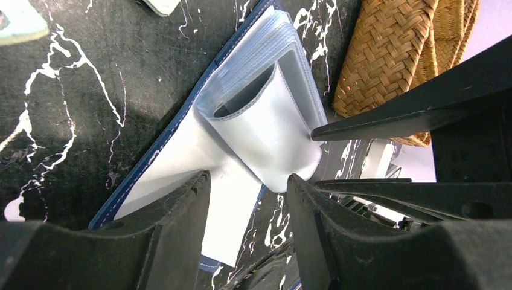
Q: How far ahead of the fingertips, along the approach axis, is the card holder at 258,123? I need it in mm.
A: approximately 13 mm
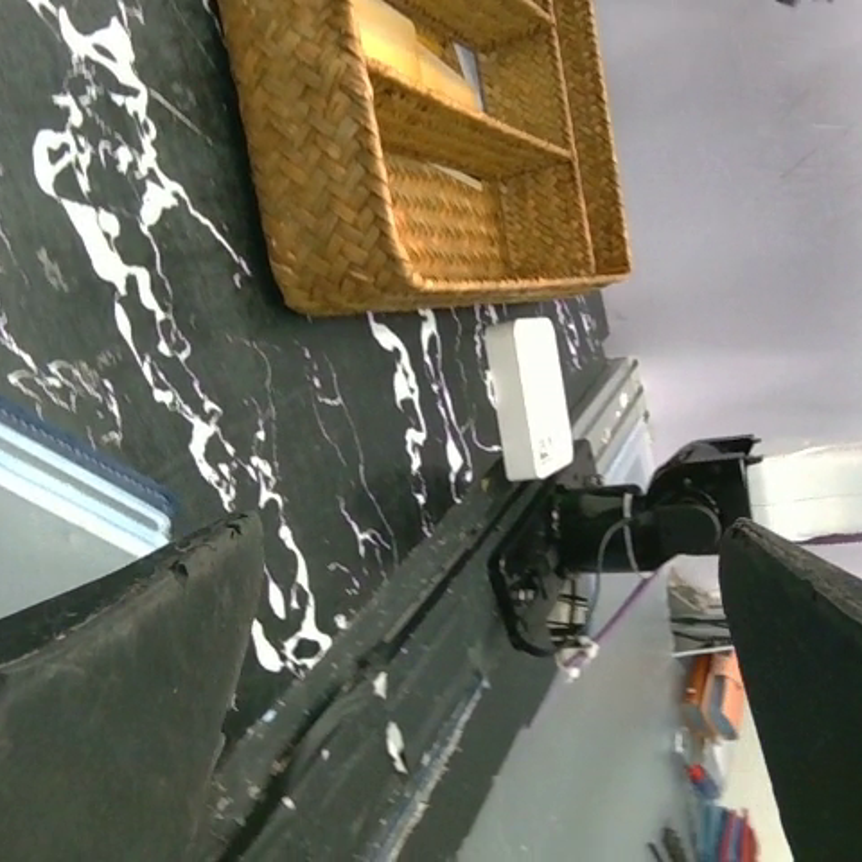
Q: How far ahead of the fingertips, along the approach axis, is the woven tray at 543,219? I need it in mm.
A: approximately 366 mm
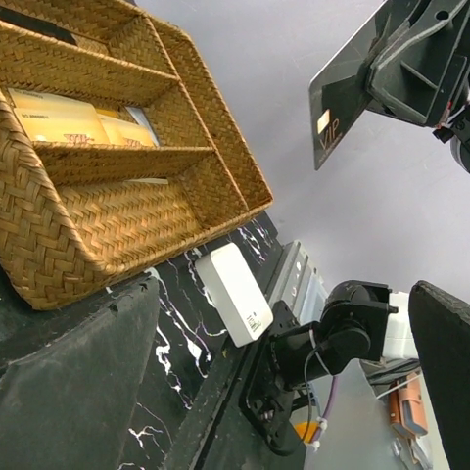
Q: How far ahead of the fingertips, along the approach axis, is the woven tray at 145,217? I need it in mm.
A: approximately 191 mm
